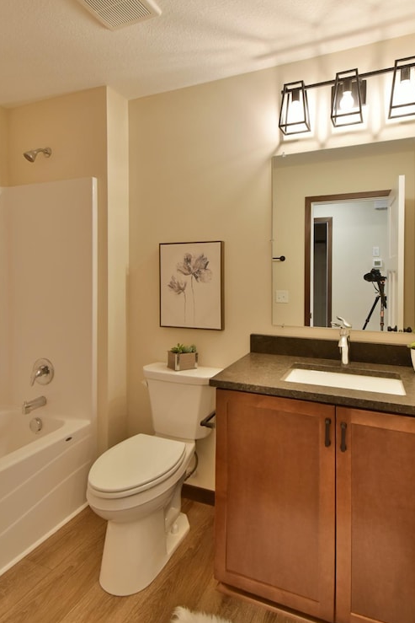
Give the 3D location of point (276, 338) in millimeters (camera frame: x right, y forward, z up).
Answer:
(377, 1955, -140)

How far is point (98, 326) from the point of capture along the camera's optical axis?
2287 millimetres

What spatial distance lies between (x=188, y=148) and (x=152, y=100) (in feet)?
1.45

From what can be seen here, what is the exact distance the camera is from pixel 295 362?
1.82 metres

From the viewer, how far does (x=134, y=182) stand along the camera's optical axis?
7.63 feet

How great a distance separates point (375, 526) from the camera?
130cm

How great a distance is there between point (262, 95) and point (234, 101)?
0.17 m

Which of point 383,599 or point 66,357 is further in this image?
point 66,357

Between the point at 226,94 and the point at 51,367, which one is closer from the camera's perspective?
the point at 226,94

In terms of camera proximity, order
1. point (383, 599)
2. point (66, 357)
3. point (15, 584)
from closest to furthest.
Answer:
point (383, 599) < point (15, 584) < point (66, 357)

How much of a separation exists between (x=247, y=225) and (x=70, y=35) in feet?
4.18

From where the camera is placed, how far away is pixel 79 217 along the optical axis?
2.23 m

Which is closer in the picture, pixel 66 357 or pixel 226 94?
pixel 226 94

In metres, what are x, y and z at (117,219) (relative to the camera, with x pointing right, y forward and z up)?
(-0.57, 2.27, 0.59)

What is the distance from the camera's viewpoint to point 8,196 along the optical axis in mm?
2478

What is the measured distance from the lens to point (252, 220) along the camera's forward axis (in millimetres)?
1993

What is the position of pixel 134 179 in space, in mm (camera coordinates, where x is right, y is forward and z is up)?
(-477, 2324, 871)

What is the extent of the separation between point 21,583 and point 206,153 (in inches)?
90.9

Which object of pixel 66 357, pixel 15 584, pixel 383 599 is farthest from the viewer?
pixel 66 357

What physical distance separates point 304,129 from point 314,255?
665 mm

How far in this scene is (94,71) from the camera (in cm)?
199

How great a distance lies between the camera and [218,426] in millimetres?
1543

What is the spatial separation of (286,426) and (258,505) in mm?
353
